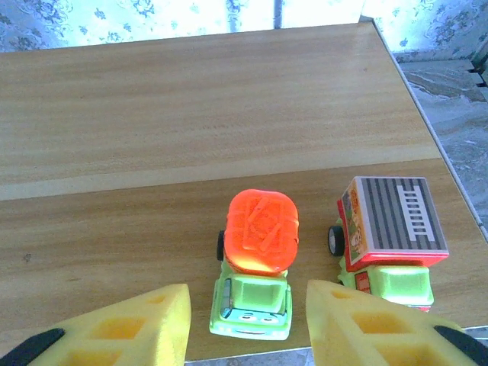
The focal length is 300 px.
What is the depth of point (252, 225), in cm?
9.9
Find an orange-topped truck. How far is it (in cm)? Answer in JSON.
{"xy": [258, 242], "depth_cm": 9.6}
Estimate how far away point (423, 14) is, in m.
0.393
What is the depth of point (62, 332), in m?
0.063
